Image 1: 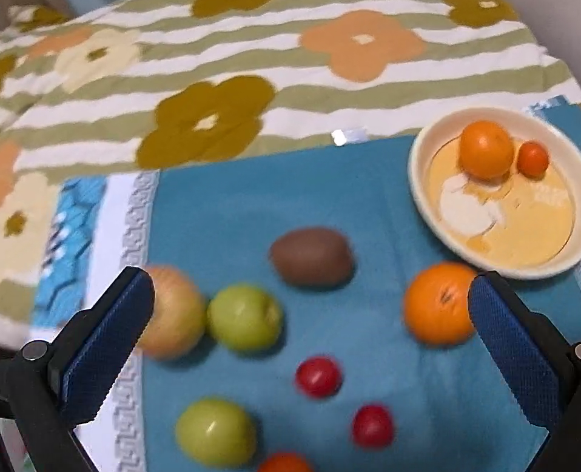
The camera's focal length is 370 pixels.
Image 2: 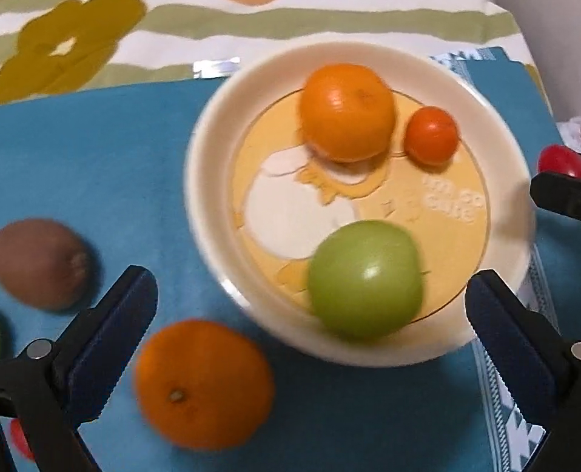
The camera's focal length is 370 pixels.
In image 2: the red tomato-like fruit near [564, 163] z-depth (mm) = 144
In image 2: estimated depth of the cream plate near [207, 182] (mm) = 186
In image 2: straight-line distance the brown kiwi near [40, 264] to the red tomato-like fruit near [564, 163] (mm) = 262
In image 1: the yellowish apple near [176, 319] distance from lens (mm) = 247
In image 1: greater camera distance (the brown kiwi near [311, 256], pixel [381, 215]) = pixel [381, 215]
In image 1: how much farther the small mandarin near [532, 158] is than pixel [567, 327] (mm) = 53
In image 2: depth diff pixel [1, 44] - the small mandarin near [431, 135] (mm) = 260
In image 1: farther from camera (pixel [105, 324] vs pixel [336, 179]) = pixel [336, 179]
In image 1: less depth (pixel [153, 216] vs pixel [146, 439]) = pixel [146, 439]
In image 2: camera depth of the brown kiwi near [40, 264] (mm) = 156
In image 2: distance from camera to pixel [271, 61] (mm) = 208
